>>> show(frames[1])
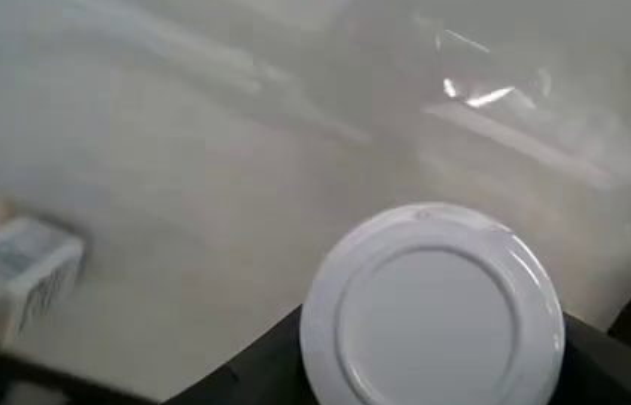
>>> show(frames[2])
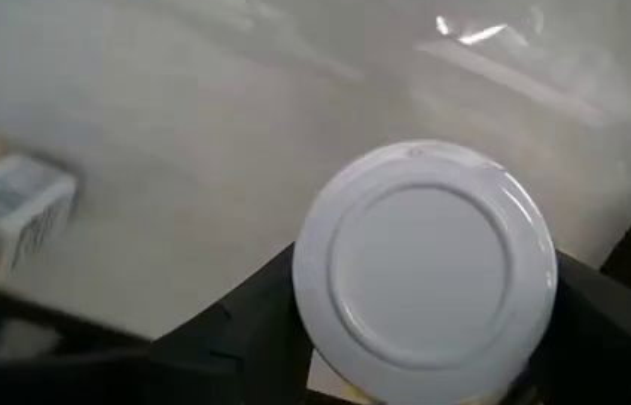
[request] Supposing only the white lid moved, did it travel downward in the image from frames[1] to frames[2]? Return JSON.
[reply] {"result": "no"}
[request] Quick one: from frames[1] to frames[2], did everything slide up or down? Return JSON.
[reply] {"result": "up"}
